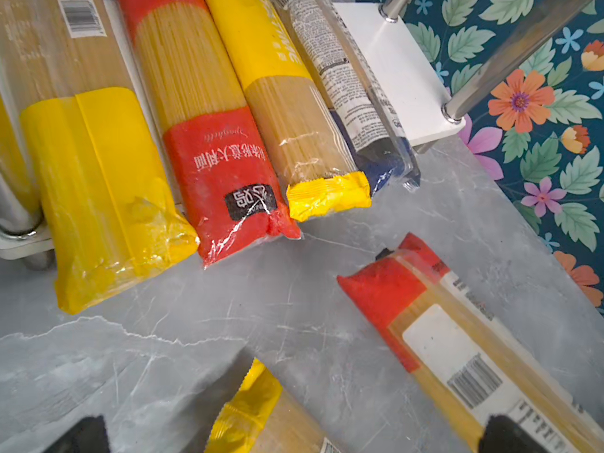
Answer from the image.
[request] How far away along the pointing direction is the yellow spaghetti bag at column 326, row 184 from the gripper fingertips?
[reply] 9.0in
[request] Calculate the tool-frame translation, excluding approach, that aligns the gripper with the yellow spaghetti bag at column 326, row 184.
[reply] 0.8in right / 1.3in down
